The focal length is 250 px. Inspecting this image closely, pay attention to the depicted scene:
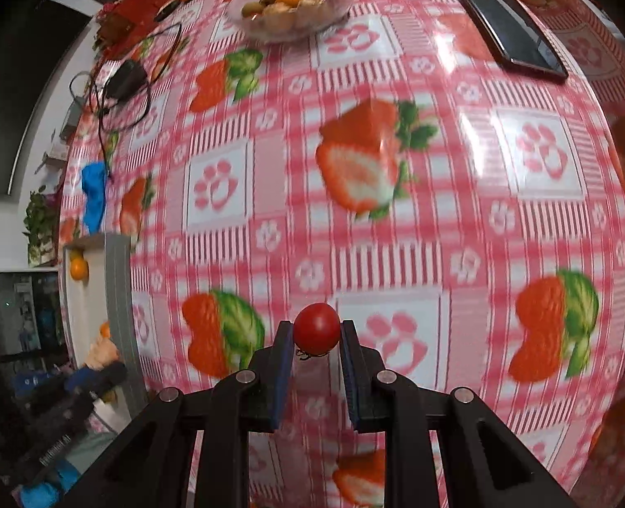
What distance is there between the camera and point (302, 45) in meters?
0.18

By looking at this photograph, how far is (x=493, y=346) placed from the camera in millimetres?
125

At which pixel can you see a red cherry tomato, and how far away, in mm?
[316, 328], 108 mm

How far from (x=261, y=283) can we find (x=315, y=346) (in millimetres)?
83

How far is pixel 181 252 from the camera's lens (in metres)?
0.21

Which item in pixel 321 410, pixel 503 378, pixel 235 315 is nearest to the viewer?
pixel 503 378

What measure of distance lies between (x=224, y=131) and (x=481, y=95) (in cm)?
21.5

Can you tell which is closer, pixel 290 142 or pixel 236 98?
pixel 290 142

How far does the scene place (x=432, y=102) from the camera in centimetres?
14.3

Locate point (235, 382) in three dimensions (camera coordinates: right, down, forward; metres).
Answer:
(-0.025, 0.042, 0.073)

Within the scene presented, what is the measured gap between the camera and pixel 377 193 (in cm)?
15.5

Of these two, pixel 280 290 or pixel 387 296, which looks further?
pixel 280 290

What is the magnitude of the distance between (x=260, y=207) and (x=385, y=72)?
146 millimetres

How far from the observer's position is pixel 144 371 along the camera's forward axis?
228mm

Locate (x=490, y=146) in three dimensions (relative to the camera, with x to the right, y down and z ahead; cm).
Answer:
(12.0, -7.5, 13.0)

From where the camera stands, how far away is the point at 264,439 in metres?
0.17

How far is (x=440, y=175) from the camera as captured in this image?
0.467 feet

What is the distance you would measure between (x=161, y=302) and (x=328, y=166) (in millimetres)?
198
